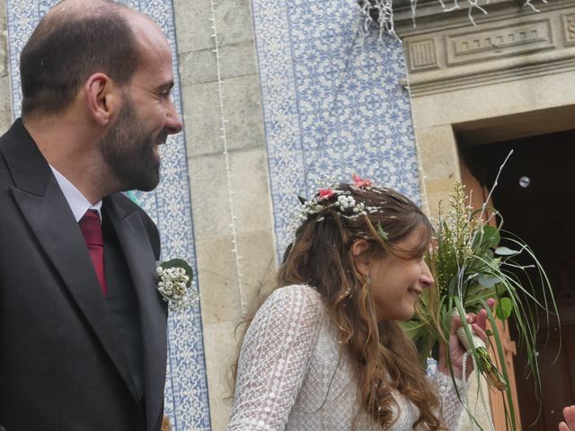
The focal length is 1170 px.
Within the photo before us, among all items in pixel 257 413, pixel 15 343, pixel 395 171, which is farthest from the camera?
pixel 395 171

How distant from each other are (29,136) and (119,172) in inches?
7.9

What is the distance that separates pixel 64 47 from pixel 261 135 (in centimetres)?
412

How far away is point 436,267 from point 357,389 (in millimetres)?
1002

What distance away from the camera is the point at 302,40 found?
6645 millimetres

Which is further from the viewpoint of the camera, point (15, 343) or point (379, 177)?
point (379, 177)

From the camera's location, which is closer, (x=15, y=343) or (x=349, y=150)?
(x=15, y=343)

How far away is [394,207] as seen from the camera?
3221 mm

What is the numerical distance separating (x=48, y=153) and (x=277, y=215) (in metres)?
4.02

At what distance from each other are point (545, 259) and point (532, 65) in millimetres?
1792

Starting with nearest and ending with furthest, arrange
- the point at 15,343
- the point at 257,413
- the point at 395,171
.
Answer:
the point at 15,343 → the point at 257,413 → the point at 395,171

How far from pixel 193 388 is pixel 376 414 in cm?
349

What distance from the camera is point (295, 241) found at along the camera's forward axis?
3.36 metres

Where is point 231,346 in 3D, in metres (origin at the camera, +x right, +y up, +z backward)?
(-0.30, -0.70, -6.29)

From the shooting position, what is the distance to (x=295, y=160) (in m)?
6.49

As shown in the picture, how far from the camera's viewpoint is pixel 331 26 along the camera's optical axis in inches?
260

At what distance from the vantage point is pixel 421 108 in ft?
20.9

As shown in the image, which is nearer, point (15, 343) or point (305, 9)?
point (15, 343)

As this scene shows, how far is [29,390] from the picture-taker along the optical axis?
87.0 inches

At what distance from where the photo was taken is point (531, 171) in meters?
7.48

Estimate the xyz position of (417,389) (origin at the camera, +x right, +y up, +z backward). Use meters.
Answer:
(0.35, -0.46, -3.12)

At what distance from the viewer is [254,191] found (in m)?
6.46

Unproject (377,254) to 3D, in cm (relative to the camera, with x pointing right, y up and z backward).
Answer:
(24, -10, -313)
